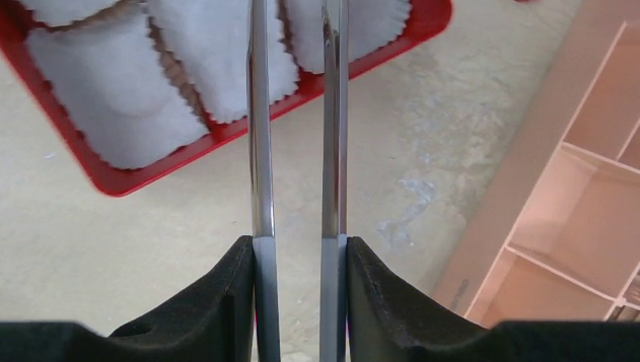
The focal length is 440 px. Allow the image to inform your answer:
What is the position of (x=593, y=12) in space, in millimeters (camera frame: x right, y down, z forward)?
(187, -115, 309)

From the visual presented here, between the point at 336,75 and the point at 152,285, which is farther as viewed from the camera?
the point at 152,285

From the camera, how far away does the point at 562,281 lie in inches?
12.82

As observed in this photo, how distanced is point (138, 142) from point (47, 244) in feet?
0.286

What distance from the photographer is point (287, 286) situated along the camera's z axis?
1.046 feet

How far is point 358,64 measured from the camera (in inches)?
9.99

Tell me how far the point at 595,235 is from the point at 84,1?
354 millimetres

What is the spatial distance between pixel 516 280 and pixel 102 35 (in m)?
0.346

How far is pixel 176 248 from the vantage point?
0.286 meters

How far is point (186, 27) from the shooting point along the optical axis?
24.0 centimetres

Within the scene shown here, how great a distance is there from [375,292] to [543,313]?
29.5 centimetres

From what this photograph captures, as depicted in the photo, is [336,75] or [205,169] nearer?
[336,75]

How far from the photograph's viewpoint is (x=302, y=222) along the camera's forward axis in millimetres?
307

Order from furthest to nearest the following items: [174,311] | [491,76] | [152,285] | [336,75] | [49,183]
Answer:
[491,76] → [152,285] → [49,183] → [336,75] → [174,311]

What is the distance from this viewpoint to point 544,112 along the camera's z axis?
318mm

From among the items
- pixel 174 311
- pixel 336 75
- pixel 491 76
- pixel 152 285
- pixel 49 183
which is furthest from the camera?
pixel 491 76

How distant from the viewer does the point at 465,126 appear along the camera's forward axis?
1.057 feet

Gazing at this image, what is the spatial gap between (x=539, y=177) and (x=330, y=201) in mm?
218

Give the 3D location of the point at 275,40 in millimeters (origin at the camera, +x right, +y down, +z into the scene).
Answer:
(-25, -78, 247)

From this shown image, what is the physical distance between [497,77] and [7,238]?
337mm

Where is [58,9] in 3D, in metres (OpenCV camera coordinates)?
(-0.130, -0.085, 0.216)

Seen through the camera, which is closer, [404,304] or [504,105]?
[404,304]

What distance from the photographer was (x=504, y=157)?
0.338 metres
